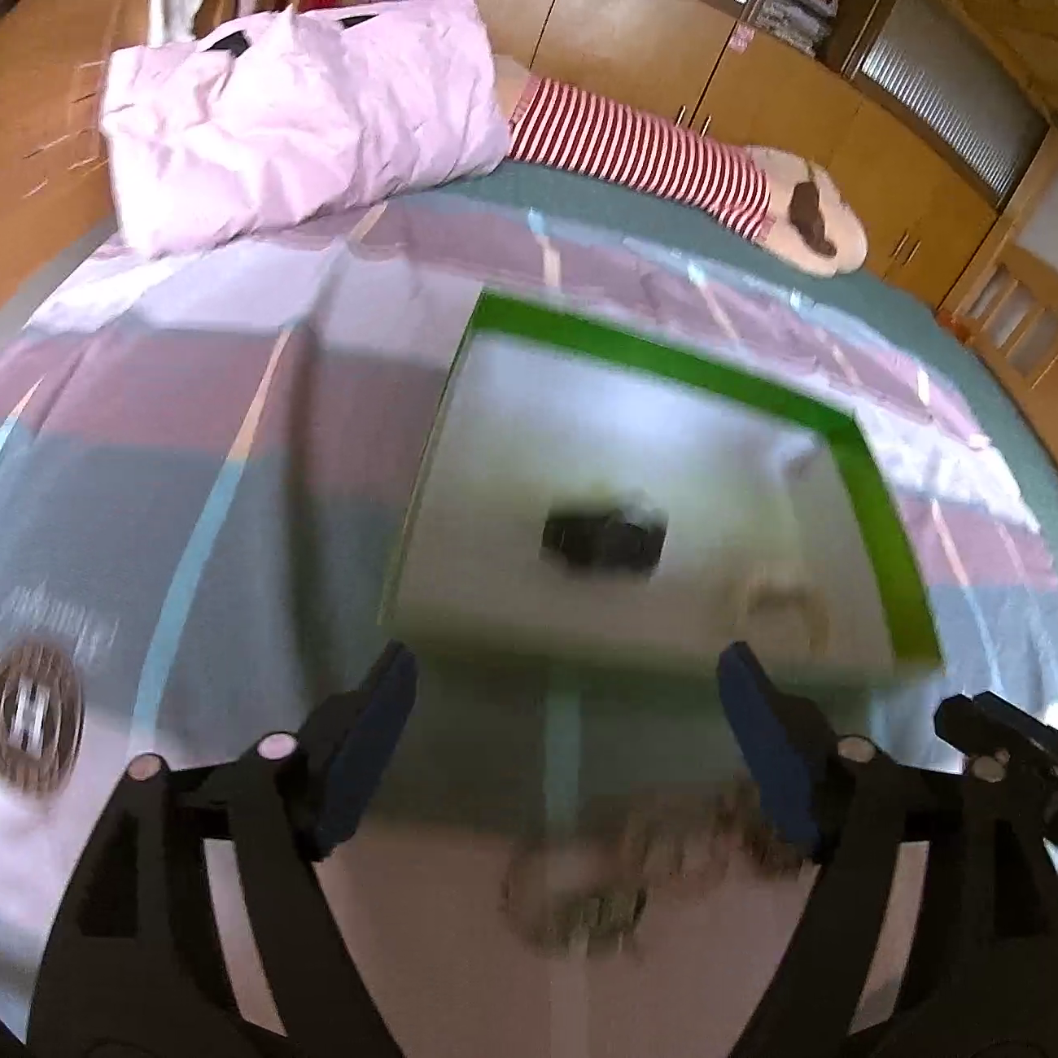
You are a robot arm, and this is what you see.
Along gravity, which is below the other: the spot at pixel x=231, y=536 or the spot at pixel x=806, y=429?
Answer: the spot at pixel x=231, y=536
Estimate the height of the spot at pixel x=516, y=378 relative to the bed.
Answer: 1.5 cm
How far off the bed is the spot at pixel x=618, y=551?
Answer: 1.8 cm
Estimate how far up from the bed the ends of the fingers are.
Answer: 9.3 cm
